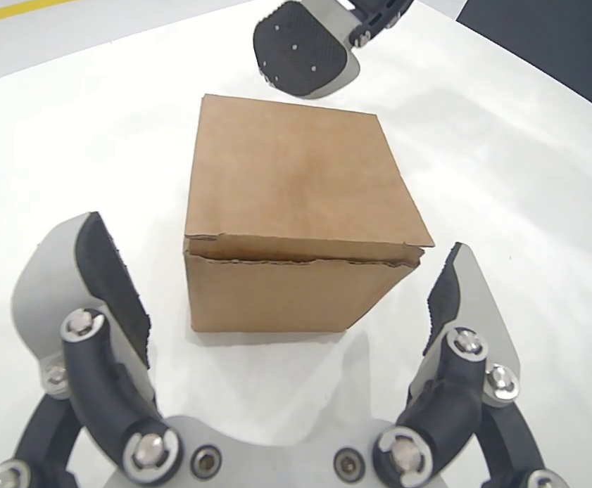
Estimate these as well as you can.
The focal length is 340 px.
The carton at (295, 204) from the surface at (112, 352), distance (meters)?
=> 0.068 meters.
Distance between the surface at (193, 342) and the surface at (446, 374) please
Measure in meters.
=> 0.128 meters.
Am I right that the surface at (550, 152) is closer to the camera than the carton at (295, 204), or not? (Y/N)
=> N.
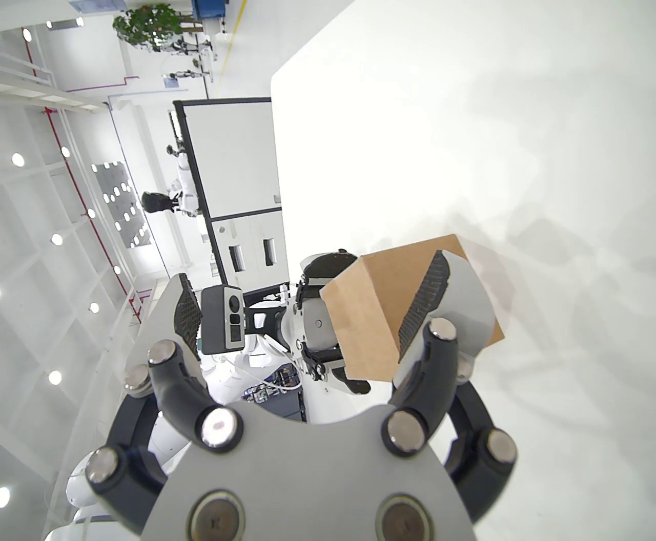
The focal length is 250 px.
The surface at (340, 351) from the carton at (359, 317), distance (meters)?
=> 0.108 meters.
Distance between the surface at (75, 100) and the surface at (405, 174) please
Measure in meters.
=> 6.577 meters.
Am I right that the carton at (359, 317) is closer to the camera than the surface at (405, 174), or not? (Y/N)
=> Y.
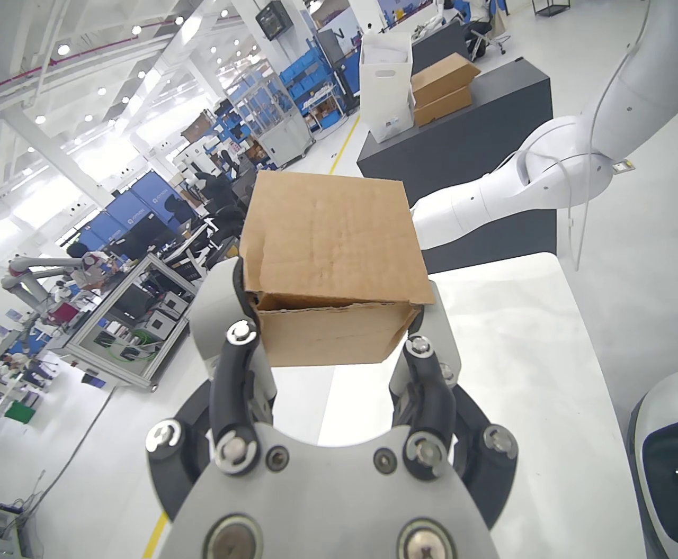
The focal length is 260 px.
The carton at (334, 274) from the surface at (543, 364), distance (meters)?
=> 0.596 meters.
Distance between the surface at (74, 404) and the surface at (115, 111) please
Measure in meters.
=> 6.950 meters.
Am I right that the surface at (579, 466) is closer to the camera than the carton at (334, 274), or not? (Y/N)
=> N.
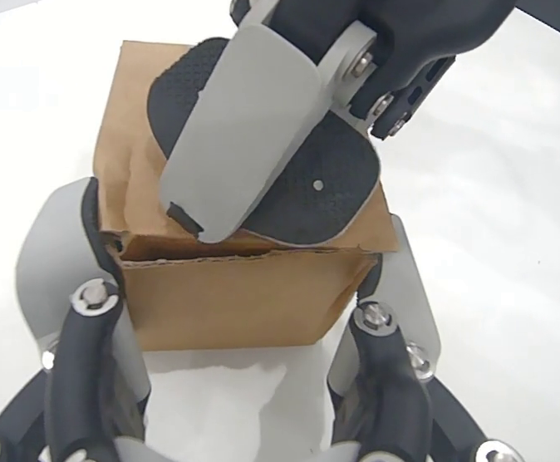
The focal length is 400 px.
The surface at (499, 425) from the carton at (231, 304), distance (meters)?
=> 0.133 meters.
Distance between the surface at (292, 205) and the surface at (264, 164) please
Measure in meters.
=> 0.017 meters.
Am I right that the surface at (292, 205) is closer to the camera than the carton at (231, 304), or not? (Y/N)
=> Y.
